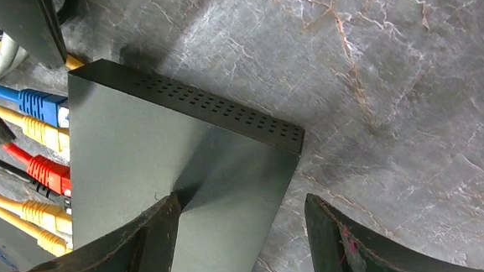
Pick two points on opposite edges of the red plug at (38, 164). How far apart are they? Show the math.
Actual span ≈ 1.3 cm
Edge pixels: (33, 177), (42, 156)
Apparent span = √((42 − 33)² + (177 − 156)²) = 23 px
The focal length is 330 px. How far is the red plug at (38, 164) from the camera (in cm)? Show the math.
Distance = focal length × actual span / apparent span = 330 × 1.3 / 23 = 18.7 cm
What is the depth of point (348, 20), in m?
0.120
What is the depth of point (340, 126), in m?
0.141
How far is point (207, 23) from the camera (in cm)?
13.6
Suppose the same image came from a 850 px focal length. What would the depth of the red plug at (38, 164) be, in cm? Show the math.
Distance = focal length × actual span / apparent span = 850 × 1.3 / 23 = 48.0 cm
